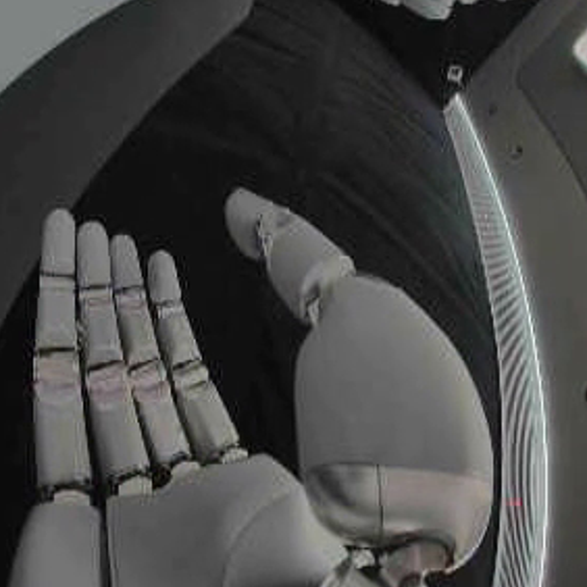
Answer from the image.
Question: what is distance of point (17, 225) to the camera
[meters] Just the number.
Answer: 0.168

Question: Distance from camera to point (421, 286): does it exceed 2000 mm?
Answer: No

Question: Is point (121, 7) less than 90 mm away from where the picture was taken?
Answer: No

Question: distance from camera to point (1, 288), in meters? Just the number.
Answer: 0.170

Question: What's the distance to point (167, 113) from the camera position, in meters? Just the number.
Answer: 0.745

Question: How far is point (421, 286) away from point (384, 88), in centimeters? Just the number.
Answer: 121.2

